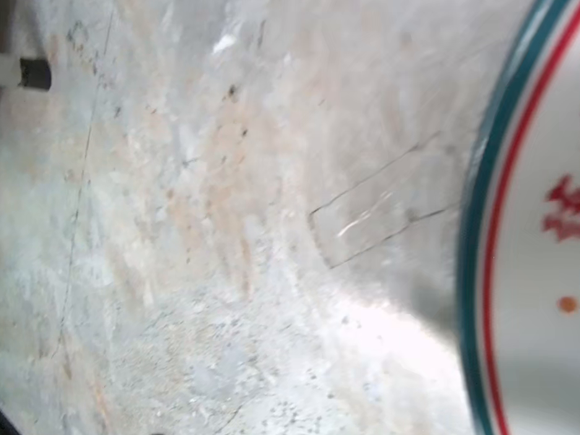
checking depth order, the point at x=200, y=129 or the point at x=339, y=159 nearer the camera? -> The point at x=339, y=159.
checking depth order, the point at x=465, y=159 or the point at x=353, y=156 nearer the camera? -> The point at x=465, y=159.
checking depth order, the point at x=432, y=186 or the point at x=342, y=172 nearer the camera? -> The point at x=432, y=186.
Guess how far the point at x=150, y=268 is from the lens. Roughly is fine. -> 22 centimeters.
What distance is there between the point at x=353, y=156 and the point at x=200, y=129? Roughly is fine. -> 7 centimeters.
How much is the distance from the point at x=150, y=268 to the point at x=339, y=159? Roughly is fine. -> 12 centimeters.
